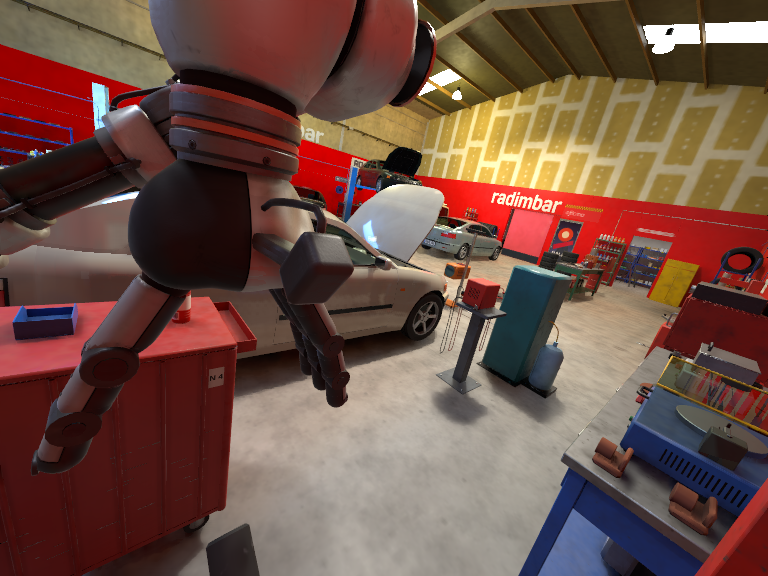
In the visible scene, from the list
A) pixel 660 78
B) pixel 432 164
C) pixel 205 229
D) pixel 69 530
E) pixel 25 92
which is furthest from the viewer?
pixel 432 164

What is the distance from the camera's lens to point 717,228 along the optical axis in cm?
1025.6

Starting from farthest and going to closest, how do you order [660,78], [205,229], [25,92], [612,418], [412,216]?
1. [660,78]
2. [25,92]
3. [412,216]
4. [612,418]
5. [205,229]

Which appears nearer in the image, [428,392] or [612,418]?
[612,418]

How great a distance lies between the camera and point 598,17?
29.567ft

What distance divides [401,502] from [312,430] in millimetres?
721

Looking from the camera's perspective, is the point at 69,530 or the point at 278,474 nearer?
the point at 69,530

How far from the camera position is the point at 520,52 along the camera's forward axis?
12.21m

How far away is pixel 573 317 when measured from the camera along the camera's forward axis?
250.93 inches

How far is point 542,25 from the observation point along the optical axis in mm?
10299

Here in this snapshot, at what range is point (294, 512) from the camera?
149.9 centimetres

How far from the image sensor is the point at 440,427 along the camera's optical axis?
2.30 meters

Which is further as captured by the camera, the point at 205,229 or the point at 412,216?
the point at 412,216

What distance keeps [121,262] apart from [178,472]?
3.876ft

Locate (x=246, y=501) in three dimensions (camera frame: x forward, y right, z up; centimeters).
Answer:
(150.3, -69.4, -107.8)

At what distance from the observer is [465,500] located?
175.6 centimetres

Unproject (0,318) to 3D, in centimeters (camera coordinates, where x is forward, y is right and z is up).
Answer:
(95.7, -123.3, -9.8)

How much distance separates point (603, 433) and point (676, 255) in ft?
46.41

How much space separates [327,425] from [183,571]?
3.266 feet

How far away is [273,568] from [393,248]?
2777 mm

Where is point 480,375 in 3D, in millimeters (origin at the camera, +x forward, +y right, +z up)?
(3196, 1036, -940)

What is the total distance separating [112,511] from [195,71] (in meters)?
1.52

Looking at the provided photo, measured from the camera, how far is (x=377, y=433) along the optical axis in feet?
6.93
